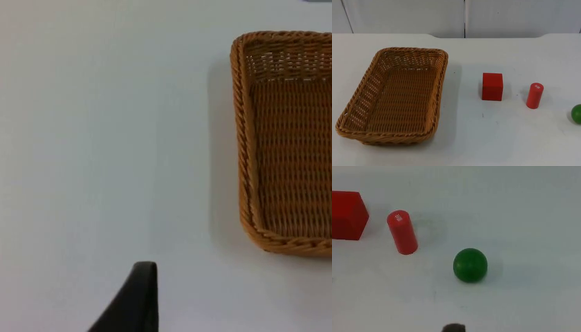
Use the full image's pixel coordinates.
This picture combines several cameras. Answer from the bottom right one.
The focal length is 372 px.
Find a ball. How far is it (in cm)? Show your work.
Location: (471, 264)
Edge pixels: (453, 265), (487, 265)
Span in the image = 487 - 453 = 34 px
Real span ~ 4.3 cm
Distance from the camera = focal length * real span / span in the image = 372 * 4.3 / 34 = 47.0 cm
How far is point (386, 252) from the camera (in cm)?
51.9
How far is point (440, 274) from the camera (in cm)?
49.0
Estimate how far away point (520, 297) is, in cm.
46.0
